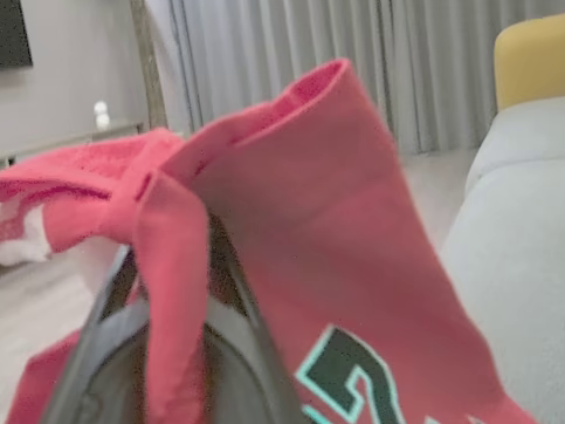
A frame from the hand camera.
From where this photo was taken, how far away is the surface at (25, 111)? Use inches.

about 107.7 inches

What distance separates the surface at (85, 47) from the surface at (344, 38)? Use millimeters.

about 1572 millimeters

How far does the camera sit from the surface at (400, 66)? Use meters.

about 3.561 meters

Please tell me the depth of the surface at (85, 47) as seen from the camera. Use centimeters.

about 315.6 centimeters

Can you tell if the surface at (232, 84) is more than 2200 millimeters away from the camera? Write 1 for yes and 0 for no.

1

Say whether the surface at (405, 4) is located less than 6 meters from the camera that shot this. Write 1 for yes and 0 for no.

1

